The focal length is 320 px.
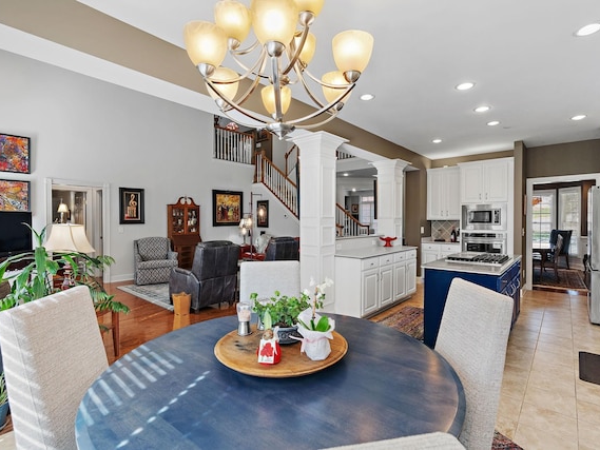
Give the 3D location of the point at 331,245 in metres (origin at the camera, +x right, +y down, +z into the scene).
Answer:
(0.41, 0.26, 4.19)

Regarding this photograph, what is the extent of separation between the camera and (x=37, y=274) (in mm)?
2049

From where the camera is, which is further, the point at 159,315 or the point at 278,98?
the point at 159,315

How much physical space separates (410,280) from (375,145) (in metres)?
2.28

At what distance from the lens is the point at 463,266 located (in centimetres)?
326

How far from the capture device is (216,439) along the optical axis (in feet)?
2.81

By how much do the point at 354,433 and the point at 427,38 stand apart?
2570mm

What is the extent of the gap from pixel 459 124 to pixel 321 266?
2793mm

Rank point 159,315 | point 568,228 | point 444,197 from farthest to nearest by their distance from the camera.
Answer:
1. point 568,228
2. point 444,197
3. point 159,315

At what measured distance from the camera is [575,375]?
2736 mm

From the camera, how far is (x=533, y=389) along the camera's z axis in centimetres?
254

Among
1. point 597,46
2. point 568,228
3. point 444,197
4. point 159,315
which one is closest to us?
point 597,46

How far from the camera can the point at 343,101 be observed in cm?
180

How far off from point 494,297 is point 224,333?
125 centimetres

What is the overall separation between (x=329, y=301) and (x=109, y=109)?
6.03m

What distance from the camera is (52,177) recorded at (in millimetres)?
5998

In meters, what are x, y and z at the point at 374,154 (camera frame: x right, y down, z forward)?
(1.20, -1.13, 5.13)

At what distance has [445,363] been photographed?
4.19 feet

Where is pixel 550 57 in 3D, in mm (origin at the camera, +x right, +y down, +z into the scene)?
(2066, -1380, 2604)

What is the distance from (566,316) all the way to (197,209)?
24.7ft

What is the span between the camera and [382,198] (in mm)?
5780

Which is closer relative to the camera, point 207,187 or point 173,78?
point 173,78
